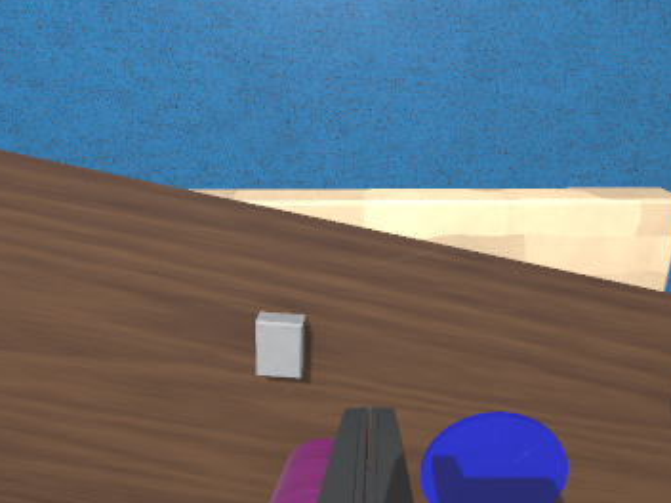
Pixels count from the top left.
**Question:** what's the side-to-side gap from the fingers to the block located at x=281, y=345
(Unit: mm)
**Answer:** Should be 50 millimeters left.

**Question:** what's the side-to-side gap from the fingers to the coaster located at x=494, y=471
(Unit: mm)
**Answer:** Should be 69 millimeters right.

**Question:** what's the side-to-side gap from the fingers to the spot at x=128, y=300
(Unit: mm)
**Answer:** Should be 130 millimeters left.

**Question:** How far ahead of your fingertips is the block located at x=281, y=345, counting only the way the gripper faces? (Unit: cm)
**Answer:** The block located at x=281, y=345: 12.0 centimeters.

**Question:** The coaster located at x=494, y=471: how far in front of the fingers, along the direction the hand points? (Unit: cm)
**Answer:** The coaster located at x=494, y=471 is 12.7 centimeters ahead.

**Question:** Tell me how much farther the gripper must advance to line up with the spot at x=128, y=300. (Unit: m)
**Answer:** It's 0.133 meters.

